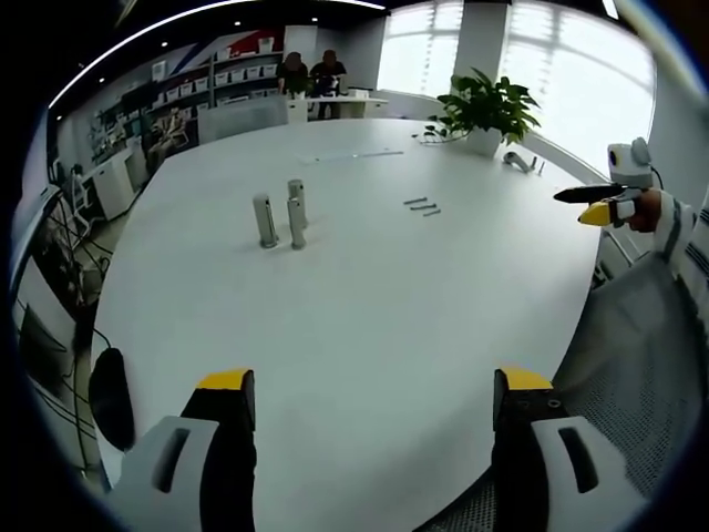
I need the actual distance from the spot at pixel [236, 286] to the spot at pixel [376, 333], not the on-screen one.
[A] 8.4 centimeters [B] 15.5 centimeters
B
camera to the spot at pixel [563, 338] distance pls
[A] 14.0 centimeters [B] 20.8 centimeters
B
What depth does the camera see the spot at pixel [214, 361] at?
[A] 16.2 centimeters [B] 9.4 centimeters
A
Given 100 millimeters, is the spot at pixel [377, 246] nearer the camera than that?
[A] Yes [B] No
B
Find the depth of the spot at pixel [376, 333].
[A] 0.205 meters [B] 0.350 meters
A
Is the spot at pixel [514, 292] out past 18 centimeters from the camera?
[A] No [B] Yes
B
